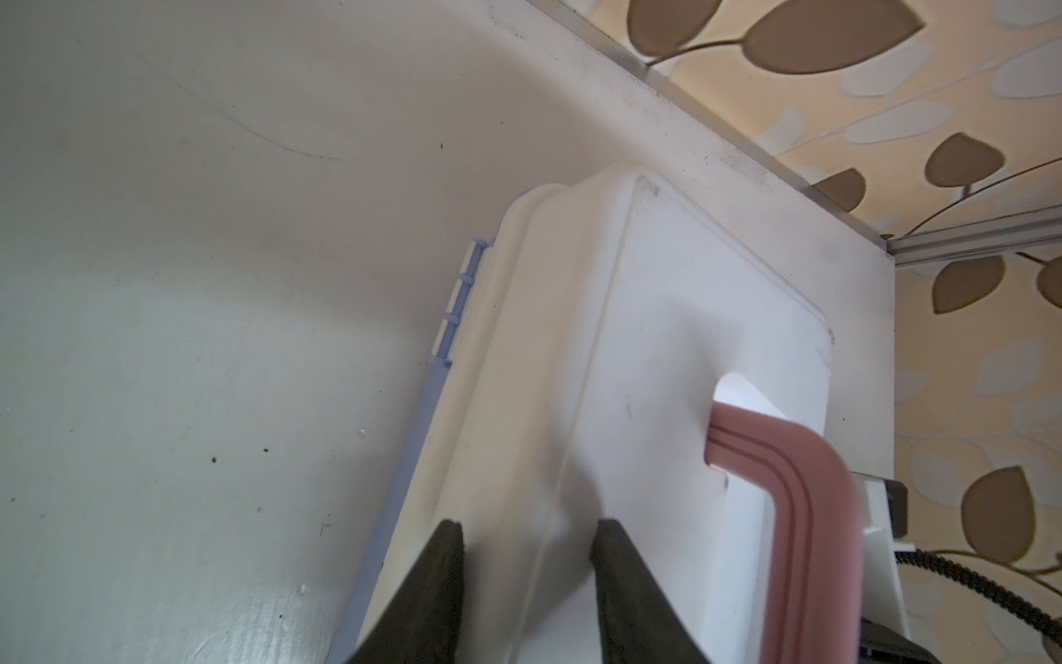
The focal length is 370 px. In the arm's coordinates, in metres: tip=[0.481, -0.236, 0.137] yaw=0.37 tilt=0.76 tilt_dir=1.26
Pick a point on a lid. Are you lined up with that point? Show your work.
Lid: at (661, 345)
Where the gripper would land if lowered vertically: (526, 545)
Gap right in the image ≈ 0.030 m
Gap up in the image ≈ 0.047 m
Image right, in the arm's axes = (cos(yaw), sin(yaw)) = (cos(0.37), sin(0.37)) = (0.932, 0.362)
Image up, in the arm's axes = (-sin(yaw), cos(yaw)) = (-0.362, 0.932)
Move = gap right × image right + gap up × image up = 0.030 × (0.932, 0.362) + 0.047 × (-0.362, 0.932) = (0.011, 0.055) m
Goal = tip + move = (0.481, -0.236) + (0.011, 0.055) = (0.492, -0.181) m
Length of the move = √(0.011² + 0.055²) = 0.056 m
Lined up (within 0.02 m)? 0.056 ≥ 0.02, so no
